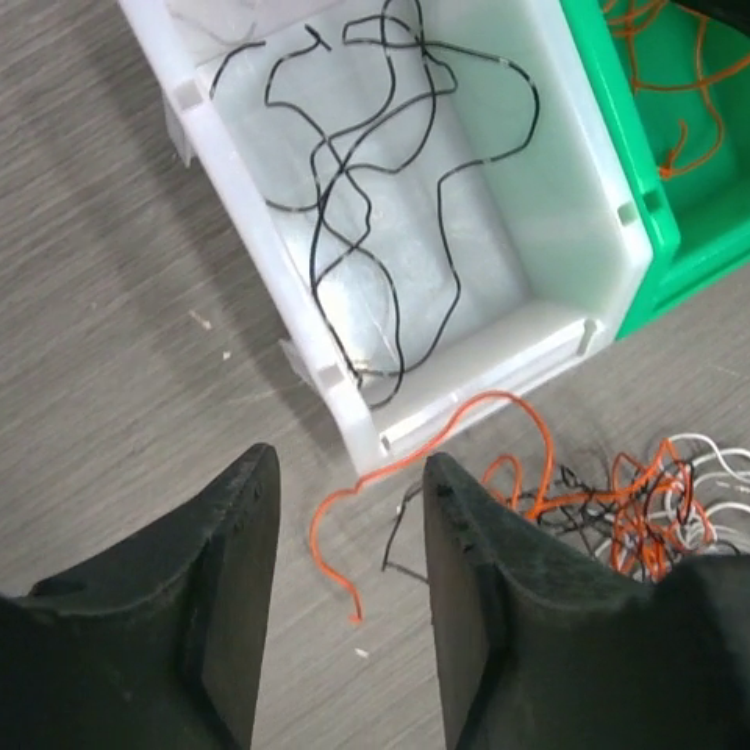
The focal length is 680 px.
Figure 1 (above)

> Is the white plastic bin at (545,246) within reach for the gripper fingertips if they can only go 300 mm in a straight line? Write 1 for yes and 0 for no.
1
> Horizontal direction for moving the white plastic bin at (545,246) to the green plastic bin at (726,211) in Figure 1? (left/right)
right
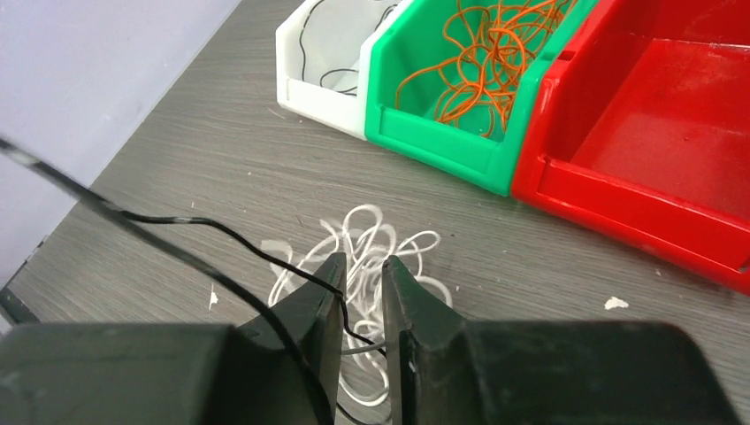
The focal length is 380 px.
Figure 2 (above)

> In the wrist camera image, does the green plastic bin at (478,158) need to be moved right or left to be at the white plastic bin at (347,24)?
left
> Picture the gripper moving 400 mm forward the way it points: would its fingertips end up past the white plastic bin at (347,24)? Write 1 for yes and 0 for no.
1
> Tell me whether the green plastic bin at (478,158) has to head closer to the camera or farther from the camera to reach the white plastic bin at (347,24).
farther
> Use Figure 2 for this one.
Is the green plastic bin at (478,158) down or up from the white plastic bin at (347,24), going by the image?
down
